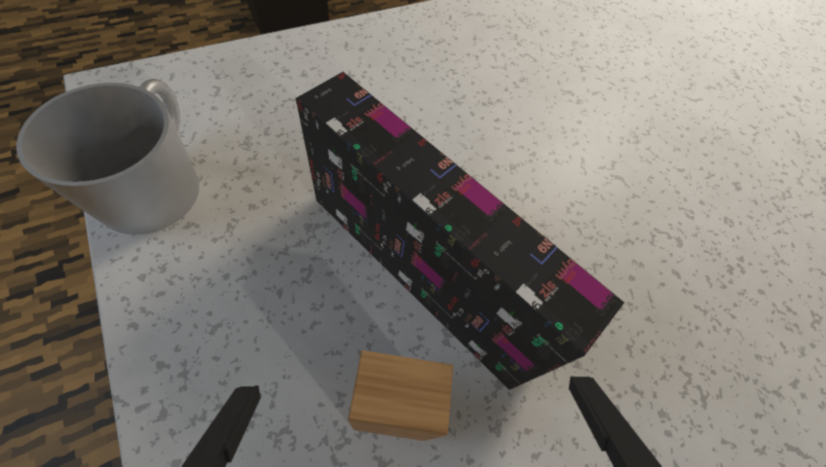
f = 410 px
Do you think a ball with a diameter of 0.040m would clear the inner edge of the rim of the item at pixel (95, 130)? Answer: yes
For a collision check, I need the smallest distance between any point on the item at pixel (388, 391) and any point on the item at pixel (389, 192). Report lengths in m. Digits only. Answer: 0.039
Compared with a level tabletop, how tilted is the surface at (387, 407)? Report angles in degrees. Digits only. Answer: 0
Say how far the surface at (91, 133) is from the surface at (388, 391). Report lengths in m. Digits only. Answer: 0.289
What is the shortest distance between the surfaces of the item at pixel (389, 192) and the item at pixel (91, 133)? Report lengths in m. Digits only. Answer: 0.088
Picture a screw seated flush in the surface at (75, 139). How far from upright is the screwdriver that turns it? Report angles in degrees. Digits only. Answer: 86
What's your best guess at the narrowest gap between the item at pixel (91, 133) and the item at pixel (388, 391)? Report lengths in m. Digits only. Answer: 0.181
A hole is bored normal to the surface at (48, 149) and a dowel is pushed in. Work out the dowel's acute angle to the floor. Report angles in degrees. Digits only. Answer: 4
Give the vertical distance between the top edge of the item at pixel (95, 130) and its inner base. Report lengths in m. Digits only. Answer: 0.067
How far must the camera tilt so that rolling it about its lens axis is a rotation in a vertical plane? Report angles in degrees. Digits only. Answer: 61
